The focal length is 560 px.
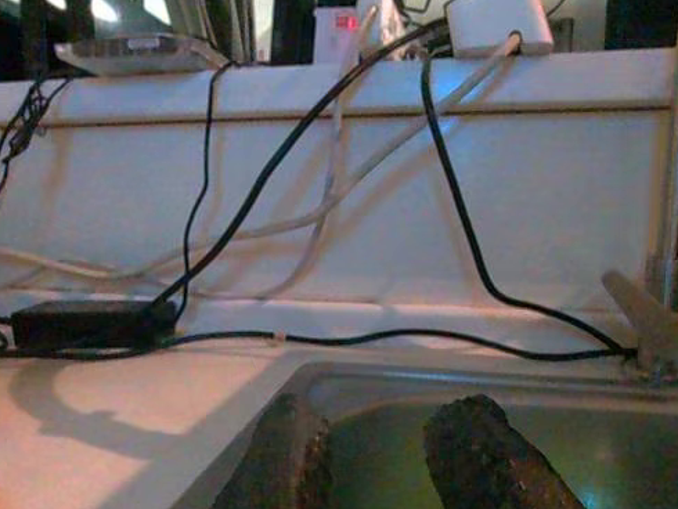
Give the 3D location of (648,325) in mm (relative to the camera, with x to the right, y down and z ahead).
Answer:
(203, 47, 361)

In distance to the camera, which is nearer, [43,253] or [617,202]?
[617,202]

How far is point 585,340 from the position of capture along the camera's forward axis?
1.431ft

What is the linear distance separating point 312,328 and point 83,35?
1.175ft

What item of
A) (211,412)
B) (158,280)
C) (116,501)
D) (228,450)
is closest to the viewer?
(116,501)

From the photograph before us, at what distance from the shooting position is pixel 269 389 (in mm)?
387

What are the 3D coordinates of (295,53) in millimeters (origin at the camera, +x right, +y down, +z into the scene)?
(-40, -184, 520)

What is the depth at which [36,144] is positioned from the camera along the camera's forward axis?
1.725ft

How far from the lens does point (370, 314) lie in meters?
0.48

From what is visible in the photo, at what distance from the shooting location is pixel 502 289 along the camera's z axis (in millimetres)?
462

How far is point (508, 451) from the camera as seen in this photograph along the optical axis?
79 millimetres

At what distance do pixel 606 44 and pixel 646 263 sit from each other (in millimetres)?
213

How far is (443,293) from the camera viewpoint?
1.551 ft

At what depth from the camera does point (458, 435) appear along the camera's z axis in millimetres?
86

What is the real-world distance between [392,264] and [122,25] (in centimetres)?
37.9

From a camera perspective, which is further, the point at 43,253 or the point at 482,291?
the point at 43,253

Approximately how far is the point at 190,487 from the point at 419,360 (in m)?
0.23

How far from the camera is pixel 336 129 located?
455 millimetres

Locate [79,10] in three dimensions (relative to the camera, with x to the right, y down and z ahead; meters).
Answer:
(-0.248, -0.233, 0.540)

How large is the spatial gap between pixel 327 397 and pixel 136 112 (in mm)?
306

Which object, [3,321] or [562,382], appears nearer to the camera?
[562,382]

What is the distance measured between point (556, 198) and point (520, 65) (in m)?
0.11

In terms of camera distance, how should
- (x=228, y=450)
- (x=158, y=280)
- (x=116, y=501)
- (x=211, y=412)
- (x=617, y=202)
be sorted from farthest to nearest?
(x=158, y=280) > (x=617, y=202) > (x=211, y=412) > (x=228, y=450) > (x=116, y=501)
